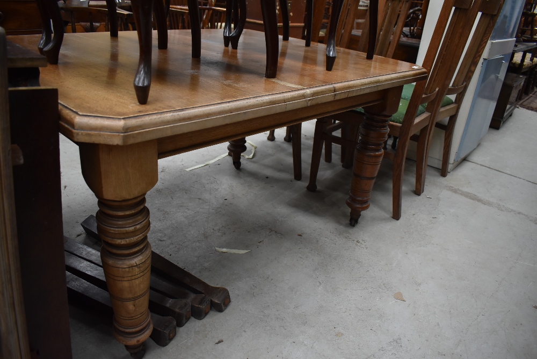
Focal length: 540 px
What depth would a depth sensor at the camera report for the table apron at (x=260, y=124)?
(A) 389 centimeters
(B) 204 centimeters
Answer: B
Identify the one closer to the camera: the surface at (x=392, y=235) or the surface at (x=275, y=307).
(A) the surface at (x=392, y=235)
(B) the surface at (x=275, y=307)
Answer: B
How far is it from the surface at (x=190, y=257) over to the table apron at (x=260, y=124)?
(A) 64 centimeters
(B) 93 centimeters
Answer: B
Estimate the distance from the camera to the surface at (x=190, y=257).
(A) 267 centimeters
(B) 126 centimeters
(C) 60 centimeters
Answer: A
